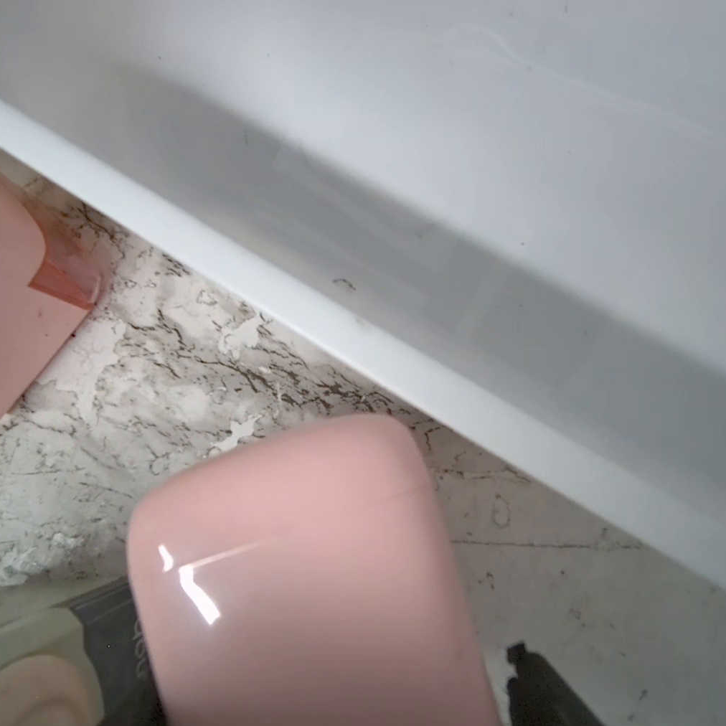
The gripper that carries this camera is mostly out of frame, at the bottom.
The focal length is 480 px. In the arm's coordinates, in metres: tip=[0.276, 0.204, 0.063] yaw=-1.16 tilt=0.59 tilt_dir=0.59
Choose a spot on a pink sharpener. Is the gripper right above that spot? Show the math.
Pink sharpener: at (307, 597)
Where the gripper would land: (348, 692)
Error right in the image ≈ -0.003 m
Error up in the image ≈ 0.022 m
Image right, in the arm's axes = (cos(yaw), sin(yaw)) = (cos(-1.16), sin(-1.16)) = (0.399, -0.917)
Image up, in the arm's axes = (-sin(yaw), cos(yaw)) = (0.917, 0.399)
Move = error right × image right + error up × image up = -0.003 × (0.399, -0.917) + 0.022 × (0.917, 0.399) = (0.019, 0.012) m
Target = tip + move = (0.276, 0.204) + (0.019, 0.012) = (0.295, 0.216) m
Length of the move = √(0.019² + 0.012²) = 0.022 m
Lined up (within 0.02 m)? 0.022 ≥ 0.02, so no
